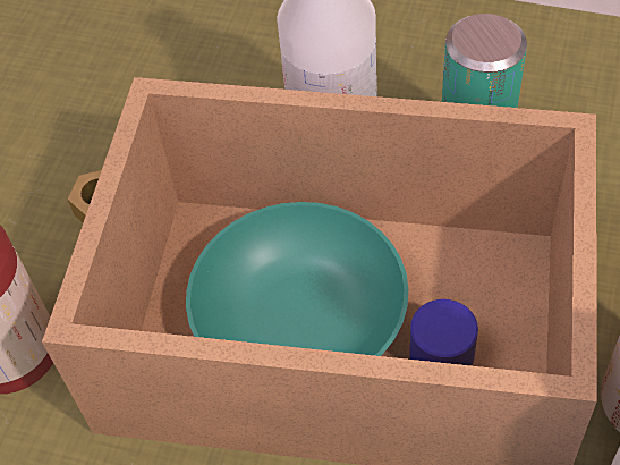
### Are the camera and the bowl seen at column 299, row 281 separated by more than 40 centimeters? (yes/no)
Yes

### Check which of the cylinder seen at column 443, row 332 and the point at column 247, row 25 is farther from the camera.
The point at column 247, row 25 is farther.

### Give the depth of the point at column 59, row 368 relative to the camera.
It's 59.4 centimeters away.

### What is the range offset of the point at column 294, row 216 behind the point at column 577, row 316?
It's 16.3 centimeters deeper.

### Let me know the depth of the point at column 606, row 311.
Maybe 69.6 centimeters.

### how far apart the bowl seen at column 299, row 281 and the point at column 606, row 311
About 21.2 centimeters apart.

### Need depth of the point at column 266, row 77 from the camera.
Around 84.2 centimeters.

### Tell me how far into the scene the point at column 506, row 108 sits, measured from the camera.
Depth: 64.8 centimeters.

